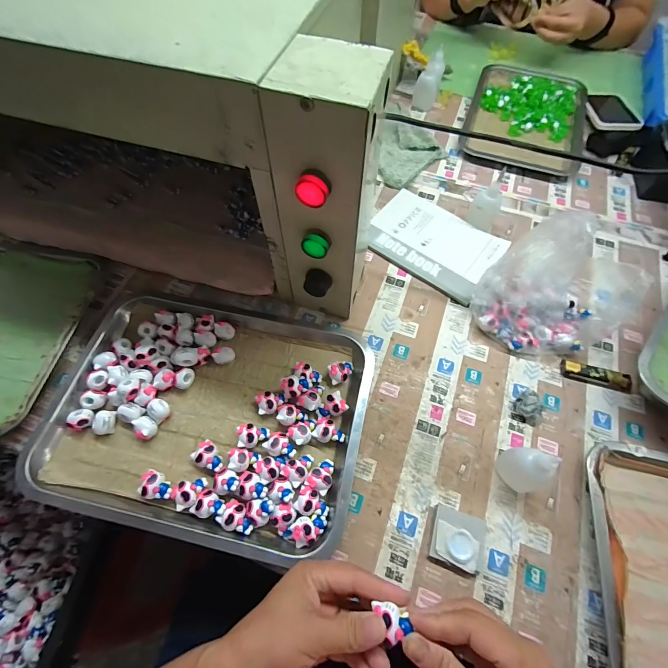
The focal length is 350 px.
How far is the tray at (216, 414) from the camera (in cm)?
41.0
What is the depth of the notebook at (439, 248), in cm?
54.6
